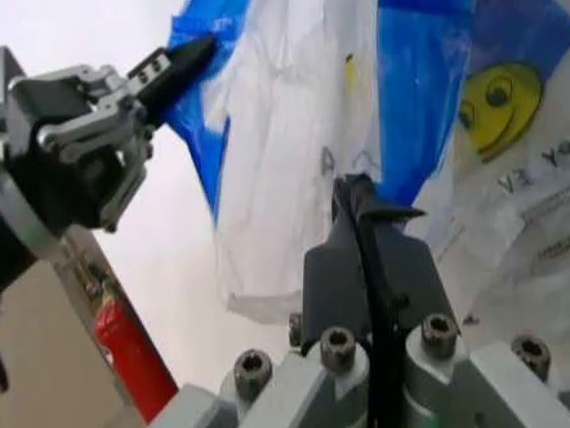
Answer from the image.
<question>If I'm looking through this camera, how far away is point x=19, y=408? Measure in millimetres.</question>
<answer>Roughly 1856 mm.</answer>
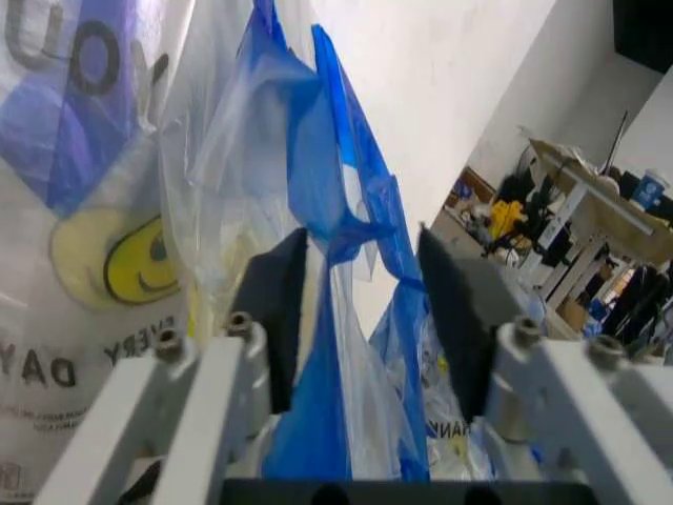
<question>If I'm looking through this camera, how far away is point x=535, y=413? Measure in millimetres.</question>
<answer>Roughly 74 mm.</answer>
